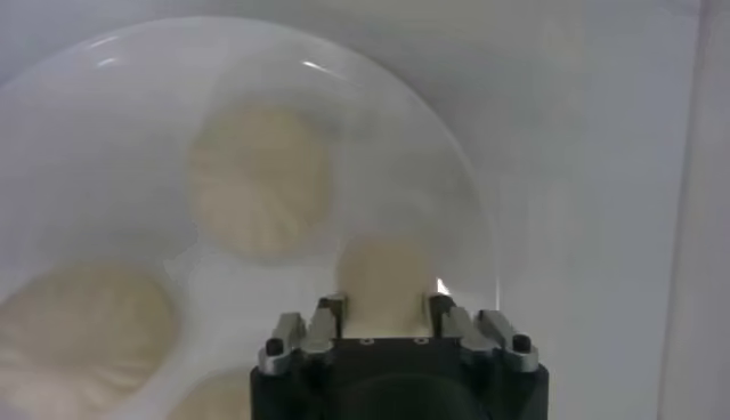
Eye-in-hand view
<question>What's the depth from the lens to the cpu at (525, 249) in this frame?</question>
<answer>I don't see the cpu anywhere in the frame.</answer>
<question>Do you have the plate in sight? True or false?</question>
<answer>True</answer>
